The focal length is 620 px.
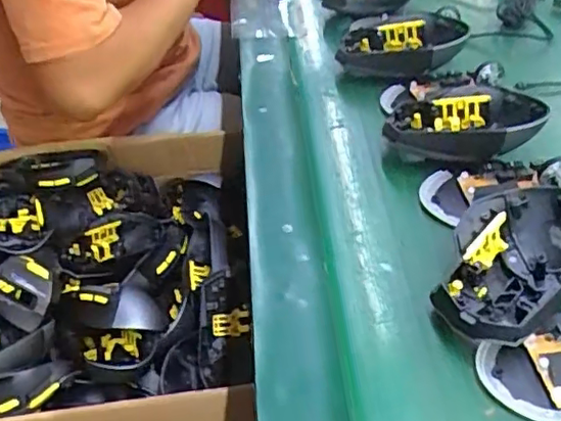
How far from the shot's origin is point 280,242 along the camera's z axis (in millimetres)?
431

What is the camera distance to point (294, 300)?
39.4 centimetres

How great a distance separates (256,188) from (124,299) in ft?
0.622

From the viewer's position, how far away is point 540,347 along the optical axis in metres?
0.355

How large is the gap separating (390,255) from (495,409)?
0.121 m

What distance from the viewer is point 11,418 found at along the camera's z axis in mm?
488

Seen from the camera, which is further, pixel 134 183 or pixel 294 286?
pixel 134 183

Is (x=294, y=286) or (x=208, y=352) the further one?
(x=208, y=352)

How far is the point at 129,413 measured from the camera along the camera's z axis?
498 mm

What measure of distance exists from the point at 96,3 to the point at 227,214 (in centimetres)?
28.0

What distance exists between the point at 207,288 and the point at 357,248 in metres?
0.184

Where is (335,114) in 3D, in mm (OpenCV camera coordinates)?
(48, -83, 536)

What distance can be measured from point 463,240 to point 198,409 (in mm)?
260

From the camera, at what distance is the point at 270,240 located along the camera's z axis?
43.2 centimetres

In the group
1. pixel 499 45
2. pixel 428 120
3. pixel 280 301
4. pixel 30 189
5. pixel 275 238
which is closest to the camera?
pixel 280 301

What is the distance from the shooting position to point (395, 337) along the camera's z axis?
37.6 centimetres

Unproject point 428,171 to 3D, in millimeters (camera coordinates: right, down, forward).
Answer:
(112, -30, 470)

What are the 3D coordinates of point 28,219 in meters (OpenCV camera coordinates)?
(-0.281, 0.010, 0.685)

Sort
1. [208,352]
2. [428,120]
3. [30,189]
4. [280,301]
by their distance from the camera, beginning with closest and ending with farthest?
[280,301], [428,120], [208,352], [30,189]

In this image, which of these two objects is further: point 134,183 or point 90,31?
point 134,183

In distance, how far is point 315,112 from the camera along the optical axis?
0.543m

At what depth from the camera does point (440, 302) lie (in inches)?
14.47

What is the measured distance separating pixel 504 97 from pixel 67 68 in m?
0.392
